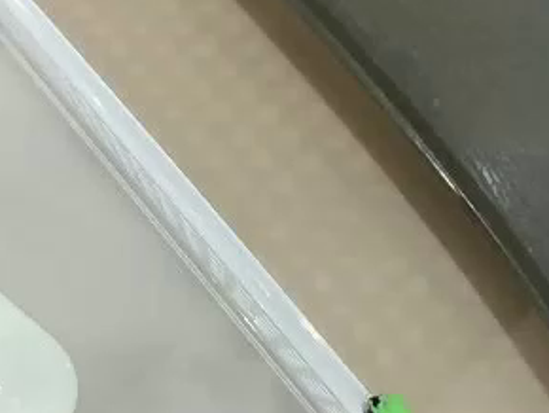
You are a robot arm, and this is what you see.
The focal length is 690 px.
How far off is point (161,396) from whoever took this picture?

approx. 238 mm

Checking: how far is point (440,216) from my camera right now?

approx. 252 mm

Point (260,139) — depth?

approx. 254 mm

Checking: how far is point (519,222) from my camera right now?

approx. 248 mm

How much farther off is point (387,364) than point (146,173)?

approx. 61 mm

